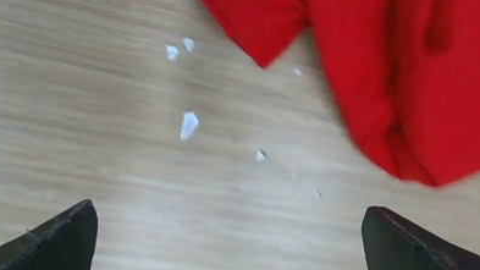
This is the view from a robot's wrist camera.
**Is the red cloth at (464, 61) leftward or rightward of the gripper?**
Right.

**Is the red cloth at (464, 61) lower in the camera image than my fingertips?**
No.

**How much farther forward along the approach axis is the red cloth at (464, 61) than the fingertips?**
Around 13.1cm.

